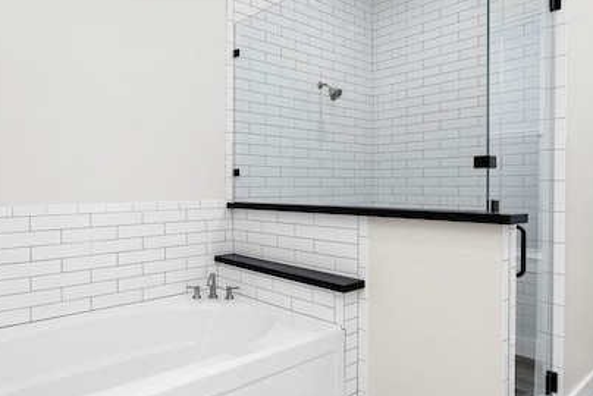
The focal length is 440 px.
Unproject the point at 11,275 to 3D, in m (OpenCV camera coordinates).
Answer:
(-1.34, 0.36, 1.98)

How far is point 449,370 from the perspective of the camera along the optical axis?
185 centimetres

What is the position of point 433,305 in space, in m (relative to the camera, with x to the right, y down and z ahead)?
(0.55, 0.44, 1.88)

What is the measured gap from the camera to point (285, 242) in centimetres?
252

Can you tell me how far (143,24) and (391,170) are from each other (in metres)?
1.77

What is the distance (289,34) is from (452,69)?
1078mm

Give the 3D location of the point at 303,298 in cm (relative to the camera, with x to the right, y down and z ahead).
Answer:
(2, 50, 225)

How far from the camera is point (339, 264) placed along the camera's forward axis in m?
2.22

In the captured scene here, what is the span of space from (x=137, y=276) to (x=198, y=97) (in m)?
1.13

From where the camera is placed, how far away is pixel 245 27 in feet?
9.50

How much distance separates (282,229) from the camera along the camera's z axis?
2.54m

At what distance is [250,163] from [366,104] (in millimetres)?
973

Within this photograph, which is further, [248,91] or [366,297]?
[248,91]

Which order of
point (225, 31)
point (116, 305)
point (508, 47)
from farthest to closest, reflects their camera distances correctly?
point (225, 31) > point (116, 305) > point (508, 47)

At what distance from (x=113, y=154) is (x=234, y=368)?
4.34 feet

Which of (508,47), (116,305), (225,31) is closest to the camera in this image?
(508,47)

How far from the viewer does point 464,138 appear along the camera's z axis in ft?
7.77

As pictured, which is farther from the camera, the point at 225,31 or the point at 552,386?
the point at 225,31

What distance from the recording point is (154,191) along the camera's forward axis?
2505mm

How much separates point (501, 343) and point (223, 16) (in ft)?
7.79

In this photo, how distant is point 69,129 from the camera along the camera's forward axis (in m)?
2.14

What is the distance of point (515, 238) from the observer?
5.96 ft

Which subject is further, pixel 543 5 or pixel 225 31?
pixel 225 31
